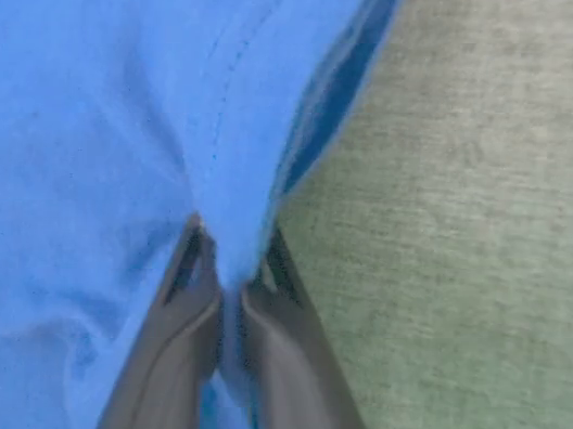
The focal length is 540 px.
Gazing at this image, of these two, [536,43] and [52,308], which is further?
[52,308]

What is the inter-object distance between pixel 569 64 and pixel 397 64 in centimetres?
3.1

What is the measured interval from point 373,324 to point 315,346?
0.046 m

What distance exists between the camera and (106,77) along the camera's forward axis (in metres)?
0.111

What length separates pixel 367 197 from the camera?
11.3 centimetres

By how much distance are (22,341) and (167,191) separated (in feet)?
0.204

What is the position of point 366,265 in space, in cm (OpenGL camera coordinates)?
(1.6, -1.0, -11.5)

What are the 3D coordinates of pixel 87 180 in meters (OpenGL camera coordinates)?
(-0.047, 0.008, -0.121)

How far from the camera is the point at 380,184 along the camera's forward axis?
112mm

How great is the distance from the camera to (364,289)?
11.5 cm

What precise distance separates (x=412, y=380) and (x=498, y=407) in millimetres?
16

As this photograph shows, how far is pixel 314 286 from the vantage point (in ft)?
0.386

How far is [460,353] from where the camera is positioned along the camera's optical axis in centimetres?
11.3

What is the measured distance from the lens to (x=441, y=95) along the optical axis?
4.25 inches

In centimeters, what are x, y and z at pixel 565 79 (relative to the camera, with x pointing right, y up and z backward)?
(5.2, 2.5, -10.3)

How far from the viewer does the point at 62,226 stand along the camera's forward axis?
0.404 ft

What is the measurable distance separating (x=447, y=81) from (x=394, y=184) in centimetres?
2.3

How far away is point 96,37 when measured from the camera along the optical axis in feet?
0.364

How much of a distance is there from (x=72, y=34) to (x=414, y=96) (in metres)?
0.077
